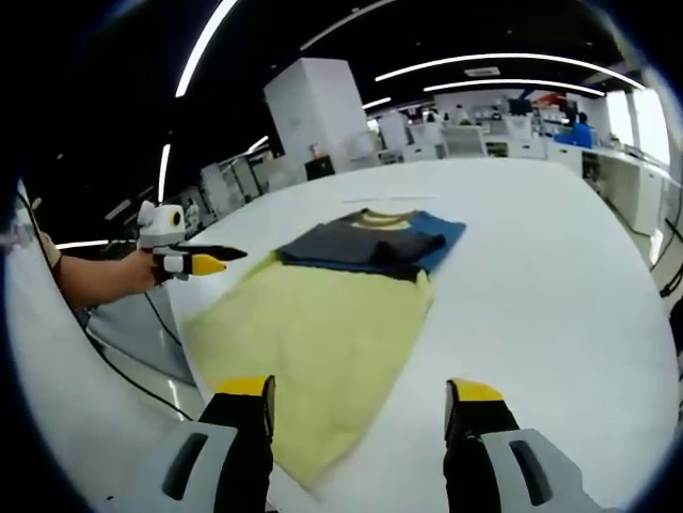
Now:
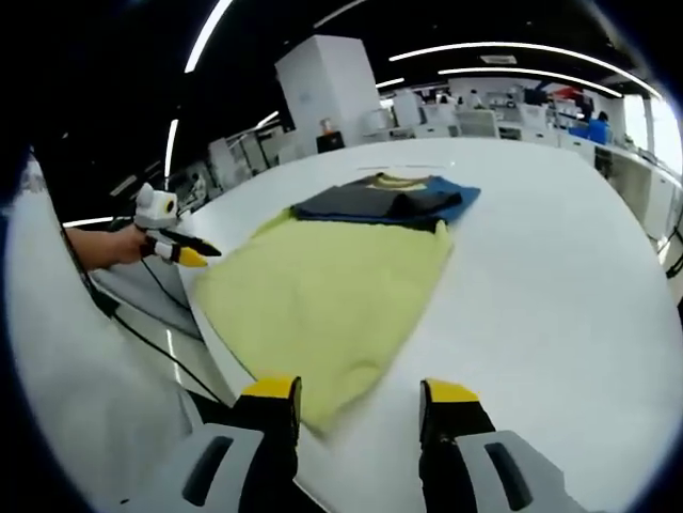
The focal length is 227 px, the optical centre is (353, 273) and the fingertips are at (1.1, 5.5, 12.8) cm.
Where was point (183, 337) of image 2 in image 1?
[178, 384]
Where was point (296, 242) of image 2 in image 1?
[281, 290]
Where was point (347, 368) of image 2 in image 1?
[329, 428]
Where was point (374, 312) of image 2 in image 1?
[354, 374]
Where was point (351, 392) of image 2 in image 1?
[333, 452]
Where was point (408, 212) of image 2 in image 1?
[389, 260]
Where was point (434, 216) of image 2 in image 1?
[415, 265]
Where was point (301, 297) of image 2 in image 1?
[286, 353]
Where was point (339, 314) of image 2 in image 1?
[322, 375]
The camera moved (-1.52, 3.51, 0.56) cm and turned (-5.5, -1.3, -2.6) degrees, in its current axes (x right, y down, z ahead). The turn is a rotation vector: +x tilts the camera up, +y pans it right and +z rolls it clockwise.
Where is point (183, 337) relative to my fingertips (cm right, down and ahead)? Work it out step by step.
Same point in image 1: (178, 384)
Lens distortion: too large to triangulate
Depth ≈ 22.9 cm
Right of the camera ≈ -22.5 cm
Down from the camera ≈ 8.3 cm
From the fingertips = (right, down, depth) - fingertips = (-22.5, 8.3, 22.9) - (1.1, 5.5, 12.8) = (-23.6, 2.8, 10.1) cm
Between the fingers? no
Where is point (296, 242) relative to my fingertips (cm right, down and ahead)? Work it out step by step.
Same point in image 1: (281, 290)
Lens distortion: too large to triangulate
Depth ≈ 32.0 cm
Right of the camera ≈ -8.3 cm
Down from the camera ≈ -4.6 cm
From the fingertips = (right, down, depth) - fingertips = (-8.3, -4.6, 32.0) - (1.1, 5.5, 12.8) = (-9.4, -10.1, 19.2) cm
Between the fingers? no
